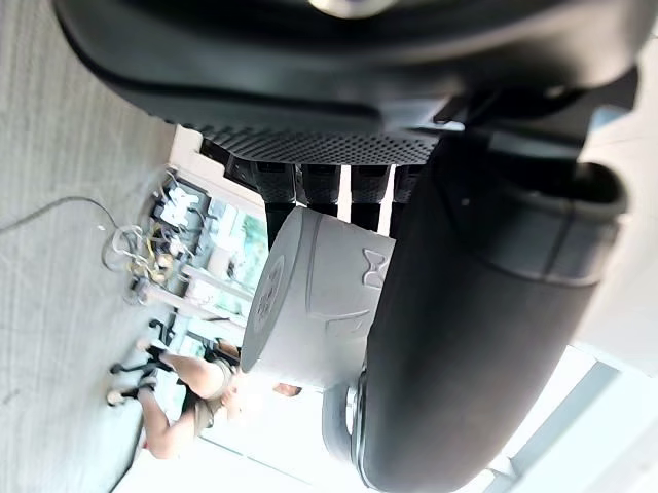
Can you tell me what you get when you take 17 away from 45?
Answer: It's 28
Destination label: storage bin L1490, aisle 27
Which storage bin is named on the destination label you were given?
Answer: The storage bin is L1490.
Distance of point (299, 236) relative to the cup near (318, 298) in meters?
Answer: roughly 0.022 metres
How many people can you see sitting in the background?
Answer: One
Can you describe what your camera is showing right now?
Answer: A pale grey rounded object with raised markings is seen up close beside dark gripper parts, with a bright room, a floor with cables and a seated person blurred behind.
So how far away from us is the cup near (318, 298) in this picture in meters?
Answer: roughly 0.101 metres
